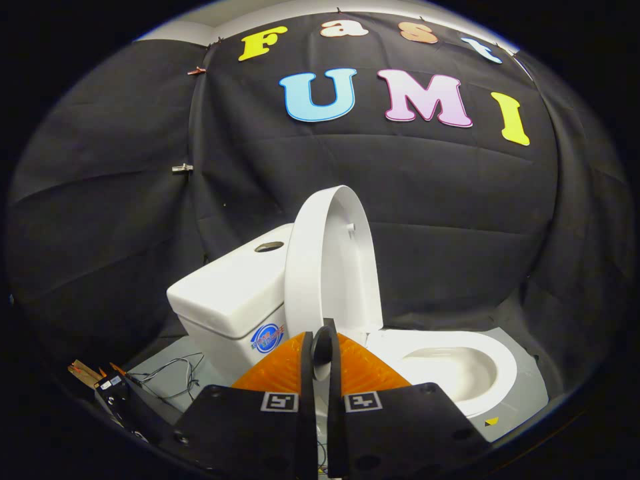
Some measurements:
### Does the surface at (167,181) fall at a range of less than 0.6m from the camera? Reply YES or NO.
NO

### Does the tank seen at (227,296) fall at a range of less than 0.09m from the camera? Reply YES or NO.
NO

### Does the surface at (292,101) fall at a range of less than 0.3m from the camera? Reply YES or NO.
NO

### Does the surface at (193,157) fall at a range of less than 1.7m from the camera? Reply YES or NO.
YES

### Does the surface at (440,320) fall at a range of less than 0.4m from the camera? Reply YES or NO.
NO

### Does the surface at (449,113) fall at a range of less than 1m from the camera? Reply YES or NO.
YES

